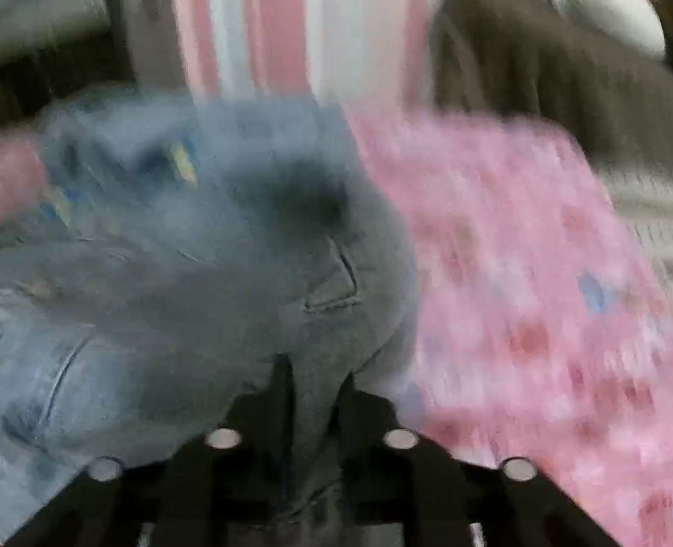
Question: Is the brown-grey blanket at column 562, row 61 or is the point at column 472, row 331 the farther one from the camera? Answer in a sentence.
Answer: Looking at the brown-grey blanket at column 562, row 61 and the point at column 472, row 331, the one further back is the brown-grey blanket at column 562, row 61.

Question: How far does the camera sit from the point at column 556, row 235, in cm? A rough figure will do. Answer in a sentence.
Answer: Along the camera's viewing axis, the point at column 556, row 235 is 34 centimeters out.

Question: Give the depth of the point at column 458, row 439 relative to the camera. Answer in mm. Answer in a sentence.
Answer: Seen from the camera, the point at column 458, row 439 lies at a depth of 205 millimeters.

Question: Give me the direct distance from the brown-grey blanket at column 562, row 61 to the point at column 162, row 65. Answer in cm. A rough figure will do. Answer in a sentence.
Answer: The distance separating the brown-grey blanket at column 562, row 61 and the point at column 162, row 65 is roughly 83 centimeters.

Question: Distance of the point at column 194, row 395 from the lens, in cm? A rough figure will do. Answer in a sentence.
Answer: The distance between the lens and the point at column 194, row 395 is 18 centimeters.

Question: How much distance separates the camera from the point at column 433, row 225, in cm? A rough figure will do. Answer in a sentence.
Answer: The point at column 433, row 225 appears at a camera distance of 34 centimeters.

